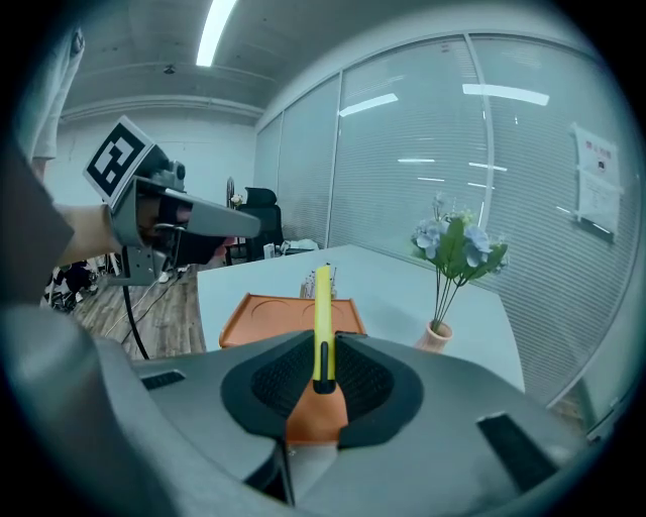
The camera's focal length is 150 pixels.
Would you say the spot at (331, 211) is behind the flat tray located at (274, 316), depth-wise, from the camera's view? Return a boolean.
True
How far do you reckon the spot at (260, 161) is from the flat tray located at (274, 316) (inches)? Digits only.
118.0
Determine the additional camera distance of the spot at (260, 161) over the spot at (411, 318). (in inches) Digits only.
79.3
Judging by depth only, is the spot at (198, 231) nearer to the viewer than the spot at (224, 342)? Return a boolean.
True
